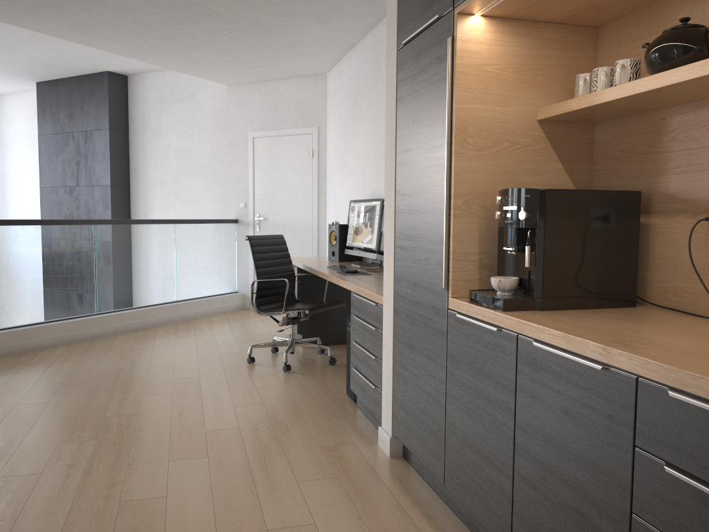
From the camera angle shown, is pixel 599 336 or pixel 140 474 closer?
pixel 599 336

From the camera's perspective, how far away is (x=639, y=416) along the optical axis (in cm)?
134

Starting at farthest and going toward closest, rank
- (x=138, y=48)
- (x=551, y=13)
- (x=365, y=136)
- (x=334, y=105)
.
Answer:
(x=334, y=105)
(x=138, y=48)
(x=365, y=136)
(x=551, y=13)

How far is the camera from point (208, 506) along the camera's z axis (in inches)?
95.7

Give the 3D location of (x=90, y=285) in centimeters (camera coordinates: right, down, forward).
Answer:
(-246, 18, 572)

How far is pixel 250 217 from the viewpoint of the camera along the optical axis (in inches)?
290

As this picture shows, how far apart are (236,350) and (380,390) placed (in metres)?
2.41

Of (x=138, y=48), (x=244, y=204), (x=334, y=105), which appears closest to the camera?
(x=138, y=48)

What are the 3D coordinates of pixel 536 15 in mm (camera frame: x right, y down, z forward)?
(658, -903, 2216)

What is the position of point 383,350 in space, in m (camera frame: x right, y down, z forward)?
(0.15, 0.42, 3.03)

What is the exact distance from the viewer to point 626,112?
2.12 meters

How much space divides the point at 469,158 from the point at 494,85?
286mm

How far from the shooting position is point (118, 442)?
3096 mm

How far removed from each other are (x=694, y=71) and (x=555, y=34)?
802 millimetres

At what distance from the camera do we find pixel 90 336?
562cm

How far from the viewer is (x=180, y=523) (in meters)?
2.29

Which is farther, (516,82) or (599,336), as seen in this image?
(516,82)

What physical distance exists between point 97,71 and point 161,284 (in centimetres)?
336

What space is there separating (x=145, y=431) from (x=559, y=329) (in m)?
2.41

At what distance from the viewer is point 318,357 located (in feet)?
16.4

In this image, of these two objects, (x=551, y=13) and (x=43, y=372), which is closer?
(x=551, y=13)

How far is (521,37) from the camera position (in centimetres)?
227

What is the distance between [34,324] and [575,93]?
479 centimetres
